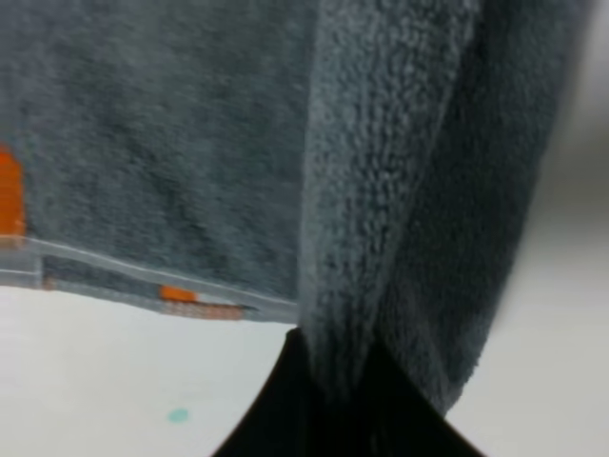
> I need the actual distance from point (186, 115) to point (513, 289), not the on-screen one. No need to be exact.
14 centimeters
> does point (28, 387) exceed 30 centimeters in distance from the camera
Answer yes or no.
no
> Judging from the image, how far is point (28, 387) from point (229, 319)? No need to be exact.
9 centimeters
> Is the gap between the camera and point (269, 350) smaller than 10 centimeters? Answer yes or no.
no
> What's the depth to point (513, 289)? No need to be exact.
22 centimeters
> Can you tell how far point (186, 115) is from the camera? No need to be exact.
20 centimeters
